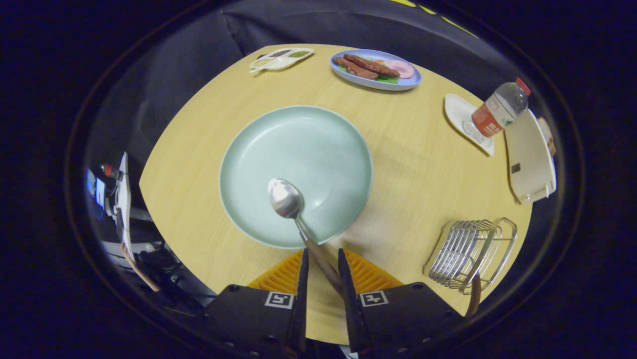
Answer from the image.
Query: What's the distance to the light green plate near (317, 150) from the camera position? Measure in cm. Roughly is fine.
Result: 21cm
